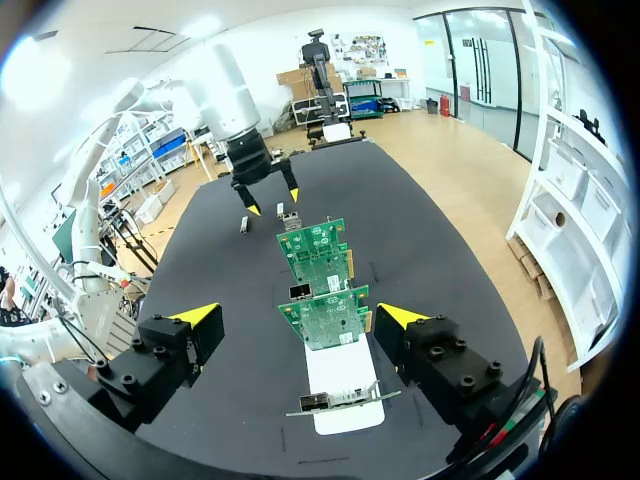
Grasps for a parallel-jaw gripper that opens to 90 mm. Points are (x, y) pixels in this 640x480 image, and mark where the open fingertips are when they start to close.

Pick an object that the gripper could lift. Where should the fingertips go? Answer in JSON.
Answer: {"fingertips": [[274, 312], [383, 309]]}

